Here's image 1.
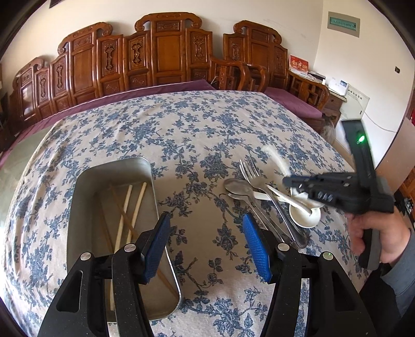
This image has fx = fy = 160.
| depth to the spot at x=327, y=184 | 6.1 inches |
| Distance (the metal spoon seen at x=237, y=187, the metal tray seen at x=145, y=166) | 5.8 inches |
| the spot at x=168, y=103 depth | 19.8 inches |
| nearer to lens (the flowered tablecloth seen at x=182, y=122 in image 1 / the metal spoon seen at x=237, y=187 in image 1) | The metal spoon |
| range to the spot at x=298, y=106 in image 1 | 35.6 inches |
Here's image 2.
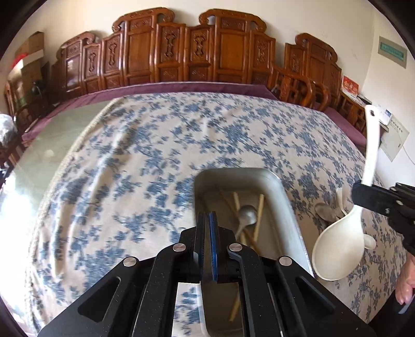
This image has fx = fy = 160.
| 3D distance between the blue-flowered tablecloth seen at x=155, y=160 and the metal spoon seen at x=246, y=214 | 7.5 inches |
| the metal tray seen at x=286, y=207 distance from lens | 7.4 inches |
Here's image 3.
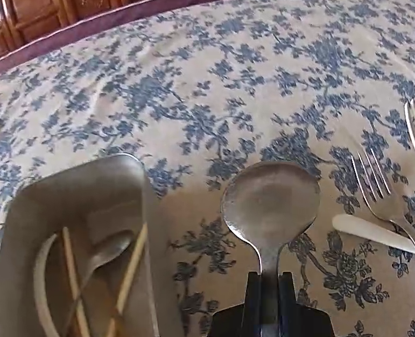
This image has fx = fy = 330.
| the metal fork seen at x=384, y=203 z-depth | 8.9 inches |
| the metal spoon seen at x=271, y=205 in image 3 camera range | 5.4 inches |
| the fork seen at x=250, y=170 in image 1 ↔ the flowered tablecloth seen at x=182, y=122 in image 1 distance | 9.0 inches |
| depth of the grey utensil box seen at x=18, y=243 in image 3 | 9.0 inches |
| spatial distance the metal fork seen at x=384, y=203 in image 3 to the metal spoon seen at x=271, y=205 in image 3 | 5.5 inches |
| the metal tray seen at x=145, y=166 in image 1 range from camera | 8.8 inches |
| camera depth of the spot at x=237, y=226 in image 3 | 5.3 inches |
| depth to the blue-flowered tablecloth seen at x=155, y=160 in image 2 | 11.6 inches |
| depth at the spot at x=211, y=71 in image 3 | 15.8 inches |
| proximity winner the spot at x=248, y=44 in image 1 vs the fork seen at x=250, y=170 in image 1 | The fork seen at x=250, y=170 in image 1 |
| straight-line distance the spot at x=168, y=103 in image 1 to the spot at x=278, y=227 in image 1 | 19.8 inches |
